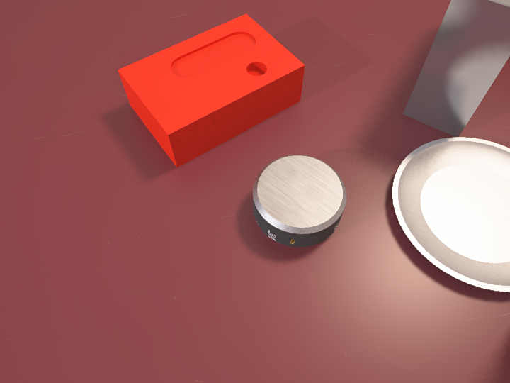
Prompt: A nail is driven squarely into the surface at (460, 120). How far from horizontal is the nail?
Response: 0°

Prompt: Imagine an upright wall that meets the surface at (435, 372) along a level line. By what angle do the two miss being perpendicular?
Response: 0°

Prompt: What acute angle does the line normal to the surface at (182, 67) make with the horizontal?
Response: 90°

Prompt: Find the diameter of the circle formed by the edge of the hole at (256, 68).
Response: 2.2 centimetres

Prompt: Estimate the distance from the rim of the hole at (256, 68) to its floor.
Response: 1.0 centimetres

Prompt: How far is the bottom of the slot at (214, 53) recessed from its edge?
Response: 0.3 centimetres

